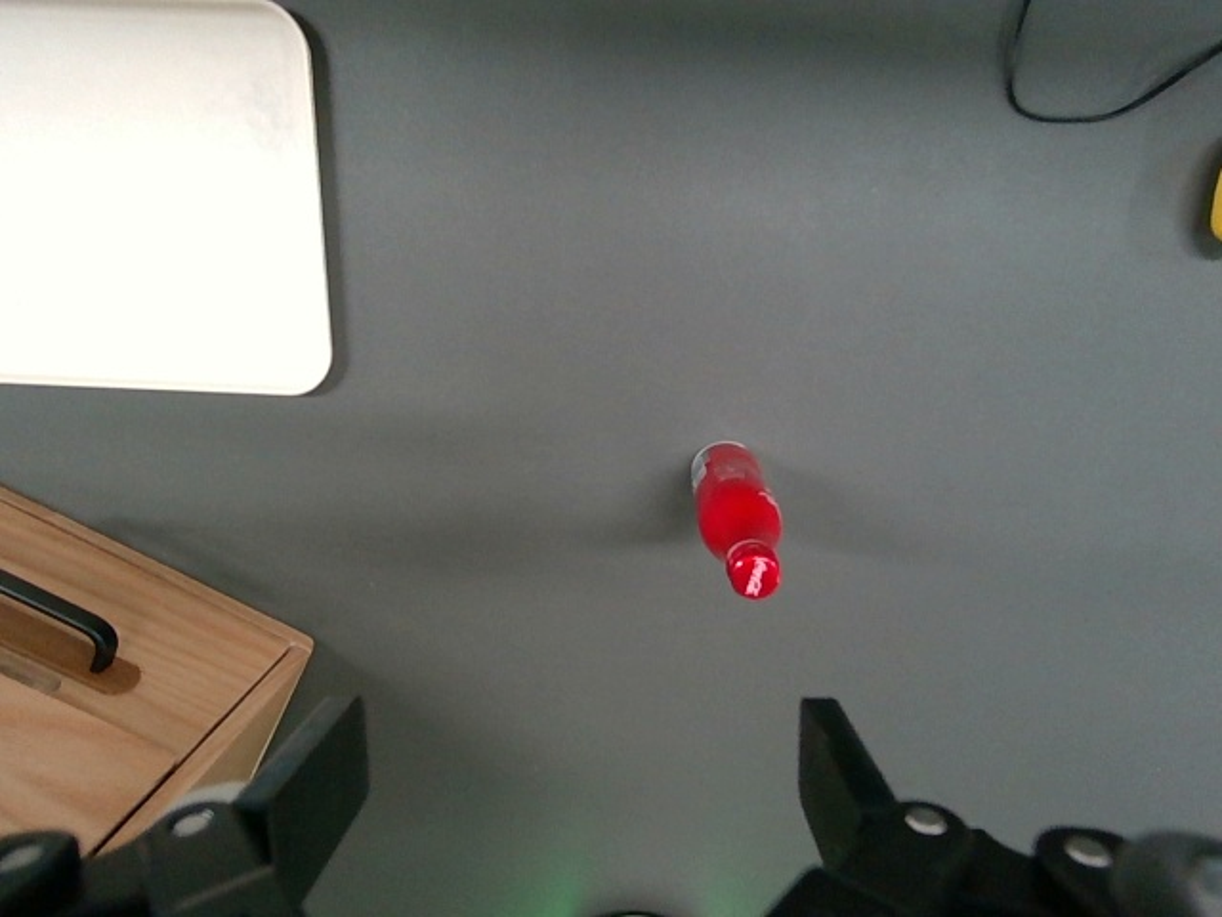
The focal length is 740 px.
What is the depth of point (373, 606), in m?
0.62
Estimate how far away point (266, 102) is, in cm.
51.1
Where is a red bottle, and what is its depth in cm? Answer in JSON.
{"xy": [739, 518], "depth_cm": 43.7}
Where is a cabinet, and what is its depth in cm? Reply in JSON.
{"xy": [134, 709], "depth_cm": 47.9}
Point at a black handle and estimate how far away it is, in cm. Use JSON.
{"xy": [75, 614], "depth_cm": 48.2}
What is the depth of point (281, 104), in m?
0.51
